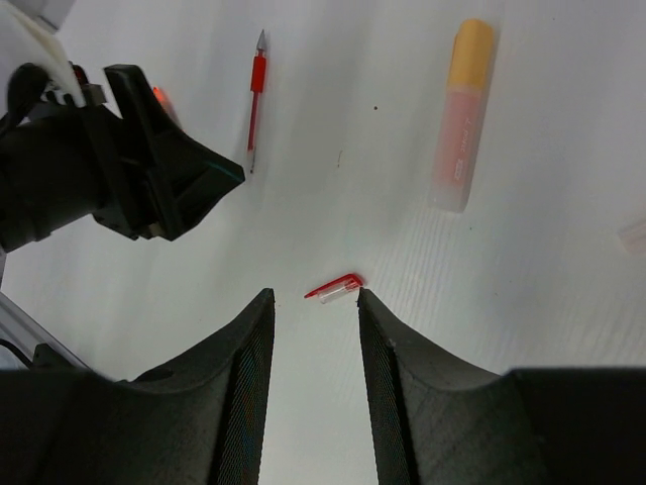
Tell the distance of the fingers tips to the red pen at (258, 71).
Answer: roughly 26.0 centimeters
I need to line up with the yellow-orange cap. How far sideways?
Answer: 9.6 centimeters right, more or less.
How far in the gripper's pointing direction does the yellow-orange cap lie beyond the fingertips?
Answer: Something like 16.5 centimeters.
